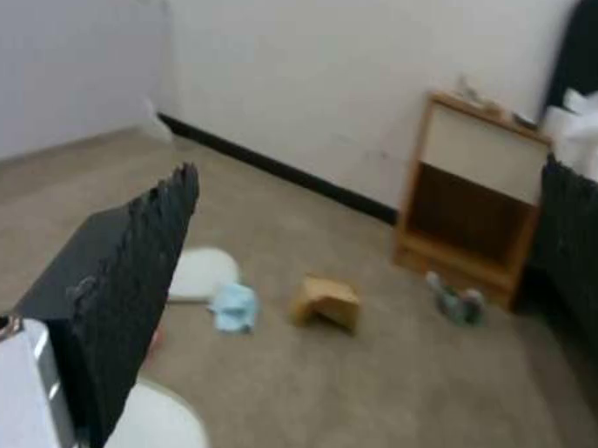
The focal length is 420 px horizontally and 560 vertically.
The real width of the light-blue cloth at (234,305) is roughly 10 cm.
